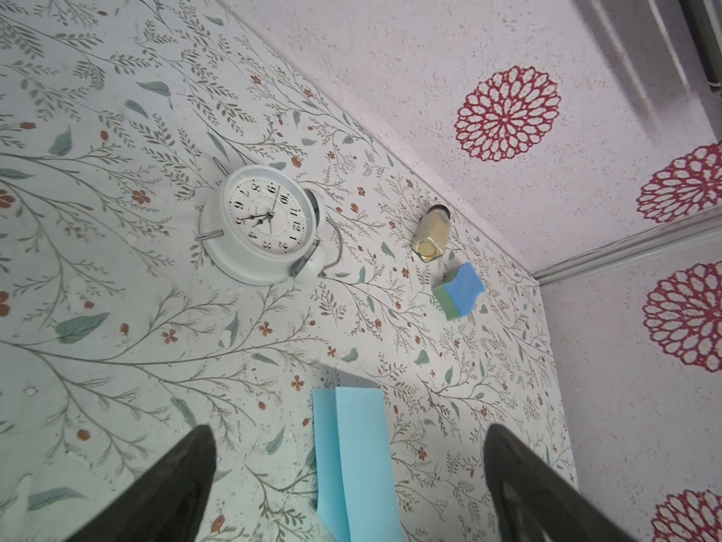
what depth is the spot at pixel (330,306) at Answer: around 38 cm
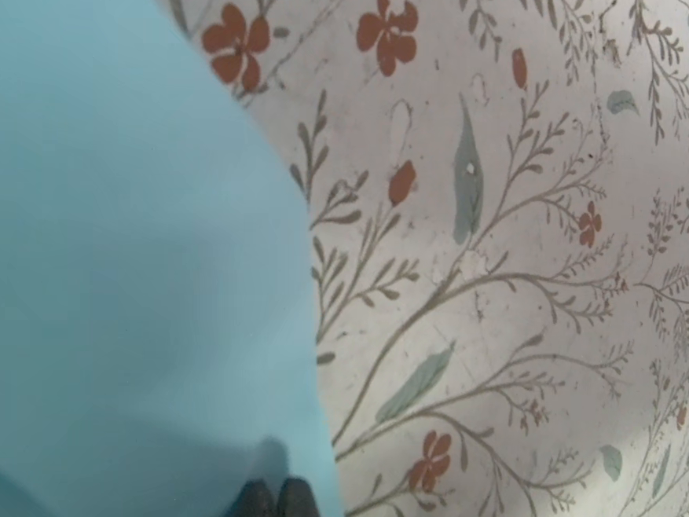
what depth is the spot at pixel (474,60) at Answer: around 12 cm
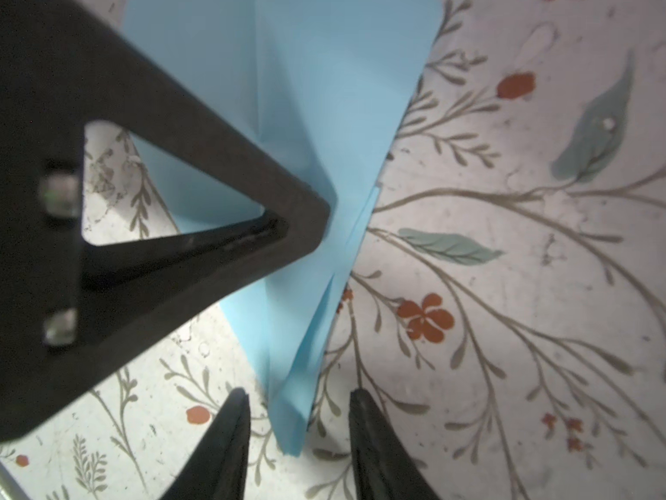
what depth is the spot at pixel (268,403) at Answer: around 10 cm
